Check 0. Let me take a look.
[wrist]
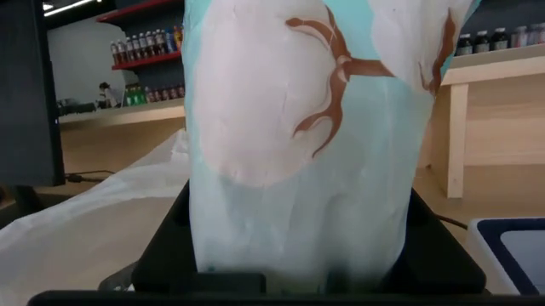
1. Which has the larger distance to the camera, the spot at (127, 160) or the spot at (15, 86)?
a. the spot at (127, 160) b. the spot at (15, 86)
a
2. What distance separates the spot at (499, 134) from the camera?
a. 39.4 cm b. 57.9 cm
a
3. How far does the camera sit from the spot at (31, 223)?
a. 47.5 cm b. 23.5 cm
b
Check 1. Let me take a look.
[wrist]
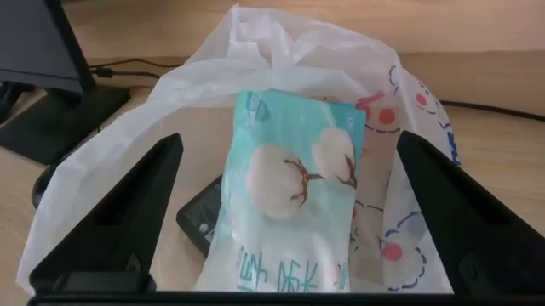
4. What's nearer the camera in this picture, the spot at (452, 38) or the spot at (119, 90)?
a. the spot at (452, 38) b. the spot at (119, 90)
a
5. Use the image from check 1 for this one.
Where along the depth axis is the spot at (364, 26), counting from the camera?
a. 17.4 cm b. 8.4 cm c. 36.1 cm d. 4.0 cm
c
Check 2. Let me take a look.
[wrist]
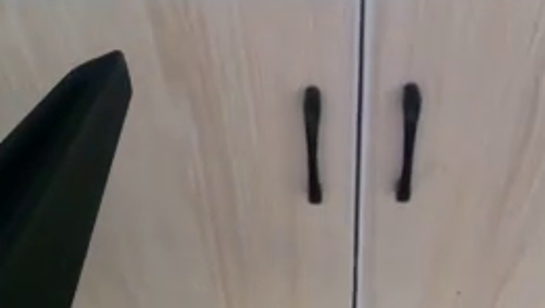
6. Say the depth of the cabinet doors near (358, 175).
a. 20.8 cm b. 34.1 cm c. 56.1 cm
c
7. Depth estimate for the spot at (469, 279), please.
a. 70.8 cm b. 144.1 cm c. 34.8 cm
a
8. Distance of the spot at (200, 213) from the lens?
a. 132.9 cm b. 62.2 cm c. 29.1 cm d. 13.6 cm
b
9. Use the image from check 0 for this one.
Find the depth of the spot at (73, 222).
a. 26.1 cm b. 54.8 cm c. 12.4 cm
a
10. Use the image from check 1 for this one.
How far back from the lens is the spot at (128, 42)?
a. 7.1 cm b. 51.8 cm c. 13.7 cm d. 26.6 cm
b
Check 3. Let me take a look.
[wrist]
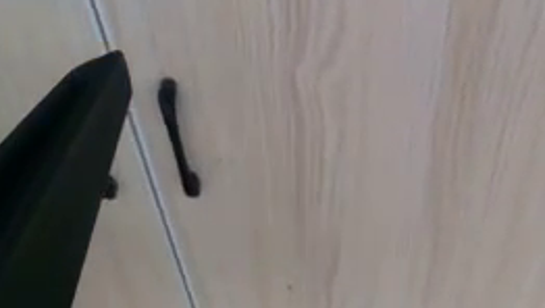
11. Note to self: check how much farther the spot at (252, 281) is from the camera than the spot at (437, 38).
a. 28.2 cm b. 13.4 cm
a
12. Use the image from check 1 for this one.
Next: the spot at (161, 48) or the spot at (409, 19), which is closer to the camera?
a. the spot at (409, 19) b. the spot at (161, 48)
a
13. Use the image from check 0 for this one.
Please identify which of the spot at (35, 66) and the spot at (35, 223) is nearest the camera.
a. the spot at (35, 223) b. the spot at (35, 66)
a
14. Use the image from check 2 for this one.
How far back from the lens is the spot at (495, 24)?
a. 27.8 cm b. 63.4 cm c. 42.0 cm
c
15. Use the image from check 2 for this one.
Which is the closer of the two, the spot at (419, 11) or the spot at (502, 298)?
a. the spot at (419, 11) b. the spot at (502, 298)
a
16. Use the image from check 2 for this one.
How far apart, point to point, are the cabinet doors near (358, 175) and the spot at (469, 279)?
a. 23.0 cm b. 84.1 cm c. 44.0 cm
a
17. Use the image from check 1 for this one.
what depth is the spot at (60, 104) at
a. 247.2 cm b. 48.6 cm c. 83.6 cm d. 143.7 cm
b
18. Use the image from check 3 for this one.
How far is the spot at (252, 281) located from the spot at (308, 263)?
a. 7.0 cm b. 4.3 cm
a
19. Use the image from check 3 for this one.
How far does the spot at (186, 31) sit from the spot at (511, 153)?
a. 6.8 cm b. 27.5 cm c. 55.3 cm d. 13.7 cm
b
